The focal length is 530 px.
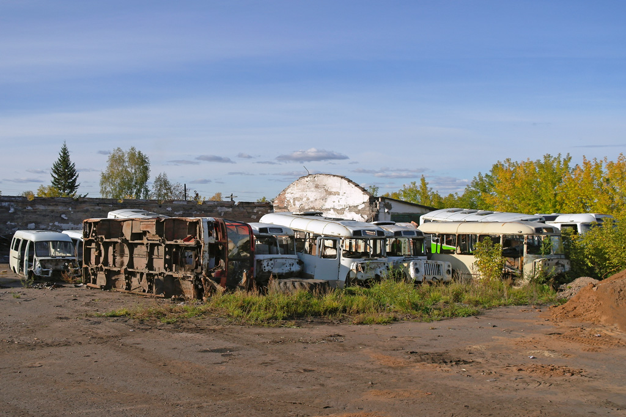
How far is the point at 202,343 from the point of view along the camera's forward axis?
378 inches

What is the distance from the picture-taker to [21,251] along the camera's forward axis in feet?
65.5

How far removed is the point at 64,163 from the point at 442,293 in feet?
221

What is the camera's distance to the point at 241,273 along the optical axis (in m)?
14.6

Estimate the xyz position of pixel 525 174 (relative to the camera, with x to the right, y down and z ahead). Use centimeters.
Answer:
(1364, -218, 3384)

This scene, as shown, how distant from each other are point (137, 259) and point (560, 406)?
13109 mm

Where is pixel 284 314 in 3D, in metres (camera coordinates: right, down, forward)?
(-0.66, 2.45, 12.15)

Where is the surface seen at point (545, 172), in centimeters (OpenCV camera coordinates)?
(1488, -233, 3372)

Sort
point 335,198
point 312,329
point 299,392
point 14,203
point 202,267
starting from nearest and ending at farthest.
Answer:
point 299,392
point 312,329
point 202,267
point 14,203
point 335,198

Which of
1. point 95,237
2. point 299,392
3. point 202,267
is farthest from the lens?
point 95,237

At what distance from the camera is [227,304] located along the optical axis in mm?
12648

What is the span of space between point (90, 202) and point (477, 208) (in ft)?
90.7

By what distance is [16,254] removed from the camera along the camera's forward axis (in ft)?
66.2

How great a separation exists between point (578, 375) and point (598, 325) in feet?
15.6

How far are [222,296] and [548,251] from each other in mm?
11296

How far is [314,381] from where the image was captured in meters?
7.40

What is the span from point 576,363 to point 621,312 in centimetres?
434

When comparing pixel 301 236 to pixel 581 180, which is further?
pixel 581 180

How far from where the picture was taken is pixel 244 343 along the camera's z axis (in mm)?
9656

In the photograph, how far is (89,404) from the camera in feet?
20.4

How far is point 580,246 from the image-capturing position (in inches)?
727

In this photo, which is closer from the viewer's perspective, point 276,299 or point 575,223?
point 276,299

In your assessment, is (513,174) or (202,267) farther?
(513,174)
